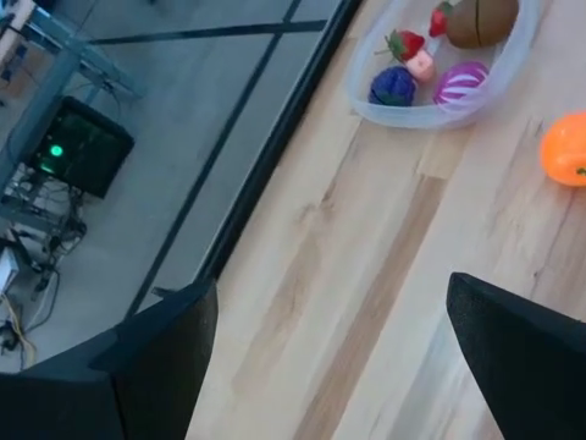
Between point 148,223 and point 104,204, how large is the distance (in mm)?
601

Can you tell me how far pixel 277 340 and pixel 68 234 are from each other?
2740 mm

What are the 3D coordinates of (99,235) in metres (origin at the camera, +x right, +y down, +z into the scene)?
(-1.235, 0.097, 2.520)

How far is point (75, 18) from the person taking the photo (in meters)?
3.722

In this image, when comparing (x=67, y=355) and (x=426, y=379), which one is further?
(x=426, y=379)

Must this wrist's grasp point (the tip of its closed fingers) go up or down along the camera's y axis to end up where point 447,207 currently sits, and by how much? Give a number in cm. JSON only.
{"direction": "up", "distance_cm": 3.2}

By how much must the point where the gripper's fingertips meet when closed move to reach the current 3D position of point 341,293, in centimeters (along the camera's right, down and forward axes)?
(3.8, 5.4, 28.8)

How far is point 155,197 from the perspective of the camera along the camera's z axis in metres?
2.293

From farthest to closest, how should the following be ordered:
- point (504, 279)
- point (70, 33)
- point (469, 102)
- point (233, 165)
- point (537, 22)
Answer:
1. point (70, 33)
2. point (233, 165)
3. point (537, 22)
4. point (469, 102)
5. point (504, 279)

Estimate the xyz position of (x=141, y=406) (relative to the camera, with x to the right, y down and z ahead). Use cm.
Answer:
(-2.6, 3.1, 6.6)

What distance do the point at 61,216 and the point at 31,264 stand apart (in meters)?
0.407

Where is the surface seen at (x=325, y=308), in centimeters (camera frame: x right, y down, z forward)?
(3.3, 9.0, 40.1)

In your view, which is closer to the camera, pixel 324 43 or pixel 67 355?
pixel 67 355

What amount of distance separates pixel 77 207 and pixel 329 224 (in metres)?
2.815

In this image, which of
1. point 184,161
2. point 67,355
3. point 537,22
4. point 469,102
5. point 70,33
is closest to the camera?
point 67,355

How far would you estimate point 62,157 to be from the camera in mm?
2487

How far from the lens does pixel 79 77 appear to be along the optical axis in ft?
9.446

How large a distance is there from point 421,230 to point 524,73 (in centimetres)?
17.9

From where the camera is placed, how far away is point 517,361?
0.077 meters

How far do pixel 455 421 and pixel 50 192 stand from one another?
3.131m

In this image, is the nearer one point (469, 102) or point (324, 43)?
point (469, 102)

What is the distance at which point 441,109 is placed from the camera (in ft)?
1.162

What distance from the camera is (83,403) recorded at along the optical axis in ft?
0.169

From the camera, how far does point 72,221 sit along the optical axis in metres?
2.716

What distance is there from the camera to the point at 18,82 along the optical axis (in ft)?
9.246

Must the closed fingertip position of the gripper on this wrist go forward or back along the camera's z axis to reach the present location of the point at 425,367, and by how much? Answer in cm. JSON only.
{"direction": "forward", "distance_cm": 21.6}

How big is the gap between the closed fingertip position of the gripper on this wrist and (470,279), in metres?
0.036
